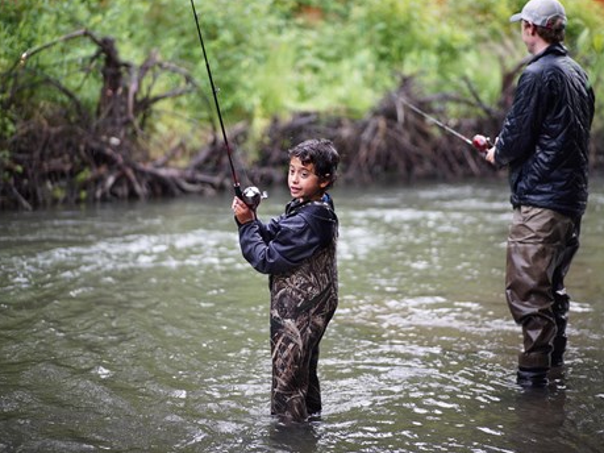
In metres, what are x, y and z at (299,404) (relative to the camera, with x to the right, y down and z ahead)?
(-0.01, 0.80, 3.77)

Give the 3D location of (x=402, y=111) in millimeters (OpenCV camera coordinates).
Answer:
(1849, -2129, 15564)

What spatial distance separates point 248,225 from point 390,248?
17.9ft

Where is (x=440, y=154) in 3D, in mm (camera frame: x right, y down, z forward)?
(2762, -1434, 16817)

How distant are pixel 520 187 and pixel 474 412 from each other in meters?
1.21

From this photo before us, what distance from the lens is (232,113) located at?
1609 cm

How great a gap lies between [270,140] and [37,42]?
5471 millimetres

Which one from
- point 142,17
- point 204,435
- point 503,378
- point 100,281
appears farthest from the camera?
point 142,17

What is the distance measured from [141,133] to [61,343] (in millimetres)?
8042

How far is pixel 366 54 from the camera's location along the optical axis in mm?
19481

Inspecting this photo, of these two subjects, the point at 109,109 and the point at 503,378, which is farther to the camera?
the point at 109,109

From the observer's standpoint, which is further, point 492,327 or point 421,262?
point 421,262

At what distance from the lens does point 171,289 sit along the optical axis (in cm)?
694

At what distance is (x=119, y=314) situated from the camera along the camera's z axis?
6.06 meters

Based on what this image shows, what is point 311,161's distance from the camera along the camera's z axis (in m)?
3.65

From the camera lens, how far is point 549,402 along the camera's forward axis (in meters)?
4.12

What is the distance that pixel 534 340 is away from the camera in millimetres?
4359

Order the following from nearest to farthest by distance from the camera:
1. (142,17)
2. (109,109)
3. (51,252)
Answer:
(51,252) < (109,109) < (142,17)

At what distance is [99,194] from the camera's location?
42.3 ft

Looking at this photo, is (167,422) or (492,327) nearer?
(167,422)

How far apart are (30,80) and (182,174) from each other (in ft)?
10.9

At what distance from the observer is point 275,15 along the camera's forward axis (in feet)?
64.6

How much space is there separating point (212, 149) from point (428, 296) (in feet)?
28.4
